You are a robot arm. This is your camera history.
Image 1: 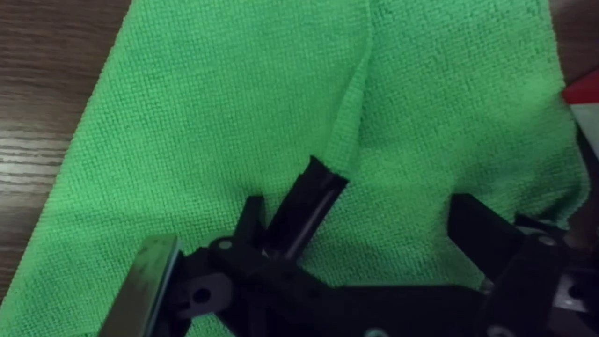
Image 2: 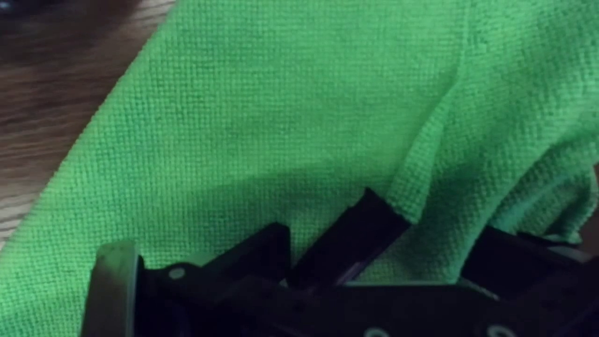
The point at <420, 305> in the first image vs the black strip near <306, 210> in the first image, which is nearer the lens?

point at <420, 305> in the first image

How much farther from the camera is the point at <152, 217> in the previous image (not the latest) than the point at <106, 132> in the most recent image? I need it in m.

0.021

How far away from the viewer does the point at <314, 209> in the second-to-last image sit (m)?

0.134

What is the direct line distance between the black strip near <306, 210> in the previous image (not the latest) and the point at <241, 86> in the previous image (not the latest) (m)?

0.061

